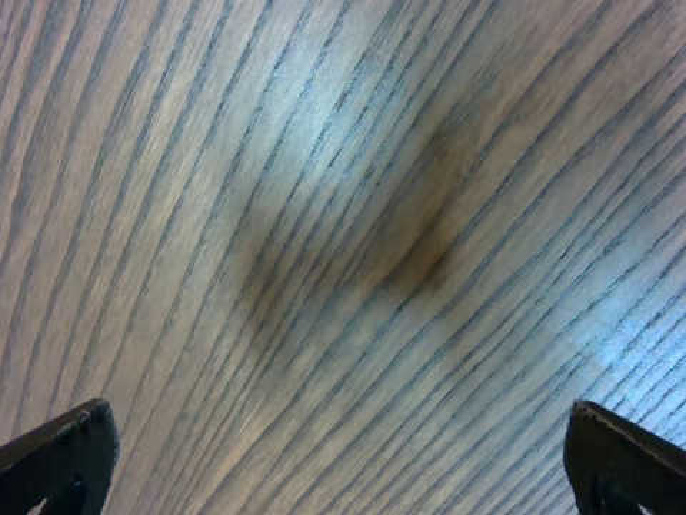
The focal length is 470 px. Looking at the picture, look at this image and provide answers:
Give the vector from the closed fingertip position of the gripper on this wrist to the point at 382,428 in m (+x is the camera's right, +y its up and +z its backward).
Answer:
(0.015, -0.024, -0.065)

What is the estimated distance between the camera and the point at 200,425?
0.171 metres

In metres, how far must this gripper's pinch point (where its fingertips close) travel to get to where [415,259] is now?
0.062

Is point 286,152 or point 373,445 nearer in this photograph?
point 286,152

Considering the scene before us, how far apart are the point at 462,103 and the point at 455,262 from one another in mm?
46

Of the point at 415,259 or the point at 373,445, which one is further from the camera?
the point at 373,445

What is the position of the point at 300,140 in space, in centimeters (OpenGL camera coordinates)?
(-1.2, 3.5, -13.7)

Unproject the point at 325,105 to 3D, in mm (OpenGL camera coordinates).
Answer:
(-5, 44, -133)

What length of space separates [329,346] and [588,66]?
0.362ft

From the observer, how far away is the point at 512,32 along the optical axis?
0.121 meters

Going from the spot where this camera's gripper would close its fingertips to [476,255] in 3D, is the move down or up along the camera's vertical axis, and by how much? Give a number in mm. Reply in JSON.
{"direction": "up", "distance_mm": 35}

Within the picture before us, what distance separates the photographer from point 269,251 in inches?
5.84

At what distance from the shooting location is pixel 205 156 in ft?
0.469

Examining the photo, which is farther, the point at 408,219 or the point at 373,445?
the point at 373,445

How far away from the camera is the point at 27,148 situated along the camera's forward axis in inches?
5.95

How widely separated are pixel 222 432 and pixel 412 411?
0.232 feet

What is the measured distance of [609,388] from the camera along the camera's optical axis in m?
0.143

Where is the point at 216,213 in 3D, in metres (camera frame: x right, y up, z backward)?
(-0.040, 0.014, -0.148)

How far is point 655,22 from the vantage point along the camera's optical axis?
0.116 meters

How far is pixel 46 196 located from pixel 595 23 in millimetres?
174

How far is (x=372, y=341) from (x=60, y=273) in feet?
0.369

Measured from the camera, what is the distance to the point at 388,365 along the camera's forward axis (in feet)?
0.501

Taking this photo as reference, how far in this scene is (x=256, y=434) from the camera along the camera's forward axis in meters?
0.169

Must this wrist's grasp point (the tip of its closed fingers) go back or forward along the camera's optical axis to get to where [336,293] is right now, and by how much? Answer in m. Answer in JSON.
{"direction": "forward", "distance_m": 0.054}

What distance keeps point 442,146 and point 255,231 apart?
0.063 m
